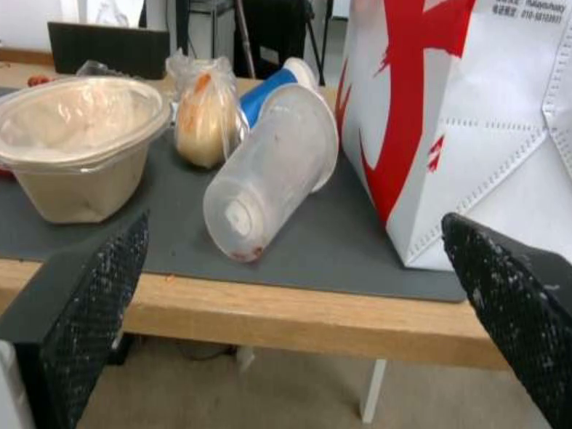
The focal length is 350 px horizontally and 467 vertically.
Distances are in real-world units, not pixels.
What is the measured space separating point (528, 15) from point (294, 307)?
8.52 inches

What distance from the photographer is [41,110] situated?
33.7 centimetres

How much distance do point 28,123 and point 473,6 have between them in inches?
14.85

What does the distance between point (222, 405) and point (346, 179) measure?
898mm

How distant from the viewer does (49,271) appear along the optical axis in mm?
82

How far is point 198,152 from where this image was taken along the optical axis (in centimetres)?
39.7

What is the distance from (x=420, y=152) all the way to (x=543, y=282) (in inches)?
7.81

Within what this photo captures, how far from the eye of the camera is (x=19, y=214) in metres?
0.30

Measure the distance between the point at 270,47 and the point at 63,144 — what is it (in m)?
2.45

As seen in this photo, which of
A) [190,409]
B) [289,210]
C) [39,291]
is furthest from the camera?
[190,409]

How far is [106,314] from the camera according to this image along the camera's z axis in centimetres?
9.0

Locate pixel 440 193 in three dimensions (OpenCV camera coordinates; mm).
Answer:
(117, -12, 273)

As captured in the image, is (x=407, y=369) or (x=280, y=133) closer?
(x=280, y=133)

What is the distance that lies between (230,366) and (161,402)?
0.798ft

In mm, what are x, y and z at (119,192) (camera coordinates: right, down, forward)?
(-150, -15, 305)

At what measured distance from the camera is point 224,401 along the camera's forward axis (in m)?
1.14

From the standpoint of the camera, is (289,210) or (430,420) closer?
(289,210)

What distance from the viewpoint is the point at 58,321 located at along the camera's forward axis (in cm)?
7.1

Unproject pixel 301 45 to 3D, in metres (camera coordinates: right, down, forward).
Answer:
(0.097, -0.823, 2.266)

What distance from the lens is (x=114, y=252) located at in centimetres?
9.6

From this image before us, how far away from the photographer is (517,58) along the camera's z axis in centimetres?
25.1

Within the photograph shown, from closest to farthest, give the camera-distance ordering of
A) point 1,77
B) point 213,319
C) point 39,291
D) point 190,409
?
point 39,291 → point 213,319 → point 1,77 → point 190,409

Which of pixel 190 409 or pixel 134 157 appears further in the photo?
pixel 190 409
